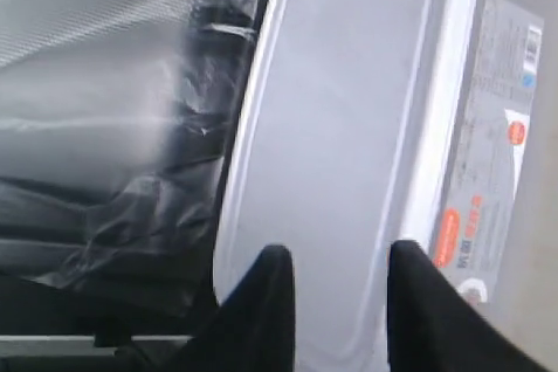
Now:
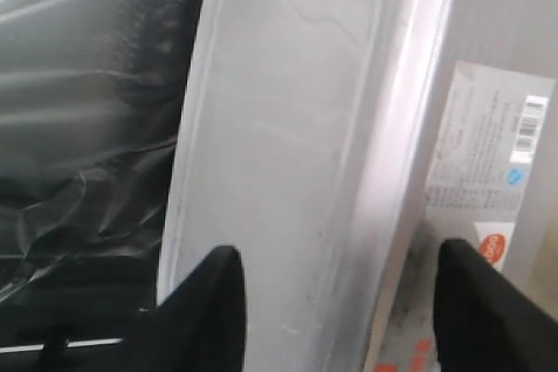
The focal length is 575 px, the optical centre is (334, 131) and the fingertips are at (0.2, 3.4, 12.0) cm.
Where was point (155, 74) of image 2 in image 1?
[210, 104]
